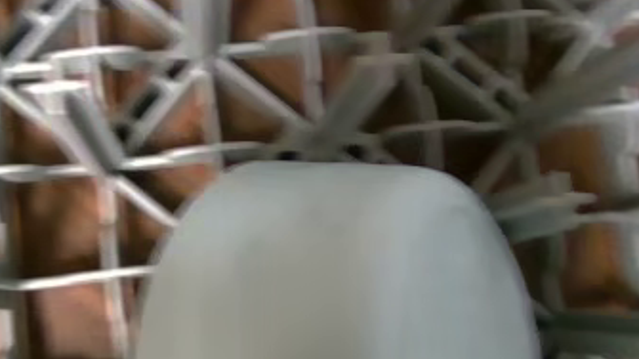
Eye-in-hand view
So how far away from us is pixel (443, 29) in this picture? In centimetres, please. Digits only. 23.9
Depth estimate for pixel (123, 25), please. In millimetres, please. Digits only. 224
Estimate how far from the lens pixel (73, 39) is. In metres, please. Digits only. 0.218
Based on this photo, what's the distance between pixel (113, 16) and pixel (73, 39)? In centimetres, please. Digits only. 1.7
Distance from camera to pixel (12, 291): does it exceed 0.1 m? yes
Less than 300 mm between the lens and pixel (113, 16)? yes
